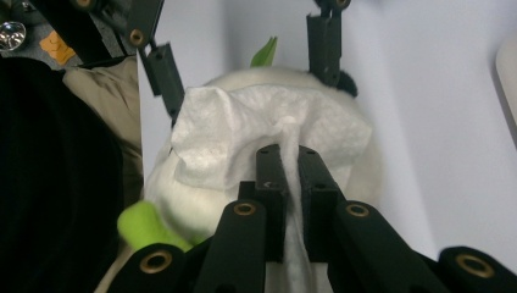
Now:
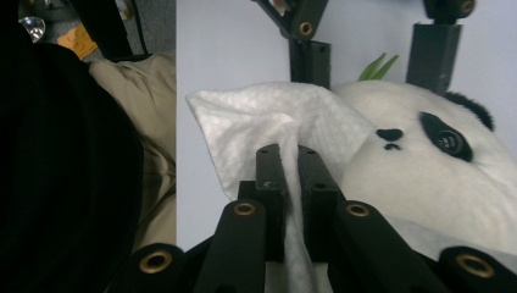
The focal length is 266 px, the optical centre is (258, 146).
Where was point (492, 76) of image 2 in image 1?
[436, 63]
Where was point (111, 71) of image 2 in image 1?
[84, 79]
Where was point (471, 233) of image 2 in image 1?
hidden
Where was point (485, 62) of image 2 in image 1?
[431, 50]
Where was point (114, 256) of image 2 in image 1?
[100, 255]
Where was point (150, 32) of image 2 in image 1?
hidden
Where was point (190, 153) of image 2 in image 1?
[155, 157]
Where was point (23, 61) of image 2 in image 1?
out of view
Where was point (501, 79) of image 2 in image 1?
[445, 66]
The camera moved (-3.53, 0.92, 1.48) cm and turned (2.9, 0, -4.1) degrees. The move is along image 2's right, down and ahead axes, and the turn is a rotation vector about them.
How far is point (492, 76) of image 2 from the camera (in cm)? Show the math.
Same point in image 1: (436, 63)
Lens distortion: small
Corrected for the turn = (436, 63) rotated by (-2.9, 0, 4.1) degrees = (439, 90)
Shift in x = 439 - 492 = -53 px
Pixels from centre = 439 - 258 = 181 px
Depth = (focal length × move right - pixels from centre × move ahead) / shift = (266 × (-3.53) - 181 × 1.48) / (-53) = (-938.98 - 267.88) / (-53) = -1206.86 / (-53) = 22.8 cm
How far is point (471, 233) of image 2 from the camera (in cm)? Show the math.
Same point in image 1: hidden, so can't triangulate
Estimated depth ≈ 9.6 cm
